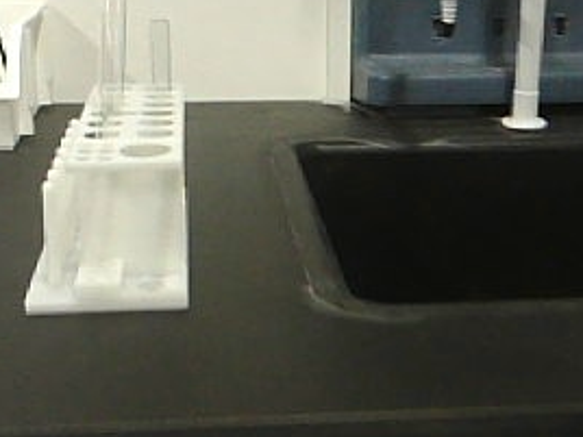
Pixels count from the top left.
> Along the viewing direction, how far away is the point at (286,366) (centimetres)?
approx. 59.2 cm
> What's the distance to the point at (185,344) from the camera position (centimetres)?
approx. 61.8 cm
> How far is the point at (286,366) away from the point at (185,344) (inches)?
approx. 2.5 in
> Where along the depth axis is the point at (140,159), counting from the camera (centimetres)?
approx. 63.7 cm
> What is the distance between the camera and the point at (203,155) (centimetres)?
approx. 100.7 cm
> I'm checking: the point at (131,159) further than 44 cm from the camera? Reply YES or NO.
YES
